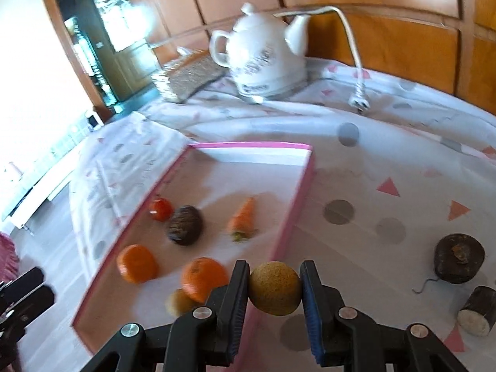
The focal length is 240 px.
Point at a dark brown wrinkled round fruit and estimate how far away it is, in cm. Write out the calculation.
Location: (184, 230)
Opposite edges: (176, 244), (195, 207)
Size in pixels = sqrt((195 - 176)^2 + (244 - 207)^2) = 42 px
True size: about 4.3 cm
Distance = focal length * true size / size in pixels = 240 * 4.3 / 42 = 24.6 cm
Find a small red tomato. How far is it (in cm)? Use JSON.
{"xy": [161, 209], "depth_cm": 26.7}
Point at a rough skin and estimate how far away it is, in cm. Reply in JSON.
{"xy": [275, 289], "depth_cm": 10.2}
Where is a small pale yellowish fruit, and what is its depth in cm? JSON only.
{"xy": [180, 302], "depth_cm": 18.0}
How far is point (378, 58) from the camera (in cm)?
35.2
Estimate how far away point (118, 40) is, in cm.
281.6
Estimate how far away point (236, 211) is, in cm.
26.2
